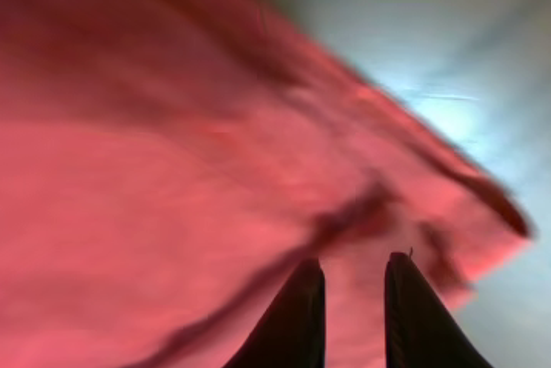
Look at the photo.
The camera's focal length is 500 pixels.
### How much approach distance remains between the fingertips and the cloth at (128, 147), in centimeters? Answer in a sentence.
The along-axis distance from the fingertips to the cloth at (128, 147) works out to 3.9 cm.

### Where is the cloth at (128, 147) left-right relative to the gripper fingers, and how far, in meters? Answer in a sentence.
The horizontal offset in the image from the tool tip to the cloth at (128, 147) is 0.057 m to the left.

